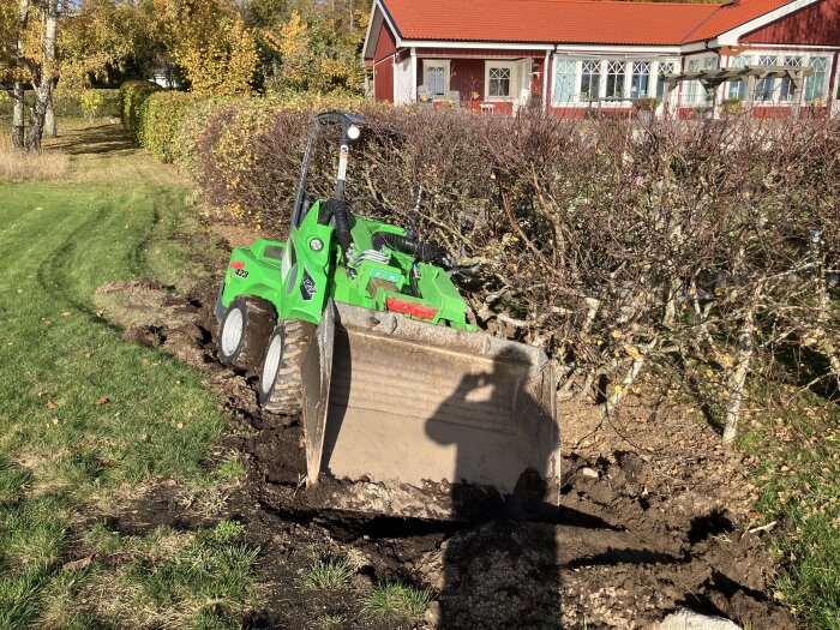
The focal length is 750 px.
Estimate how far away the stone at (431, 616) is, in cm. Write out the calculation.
Edges: (432, 601), (432, 628)
Real size ≈ 12.0 cm
Apparent size = 628 - 601 = 27 px
Depth = focal length × real size / apparent size = 750 × 12.0 / 27 = 333.3 cm
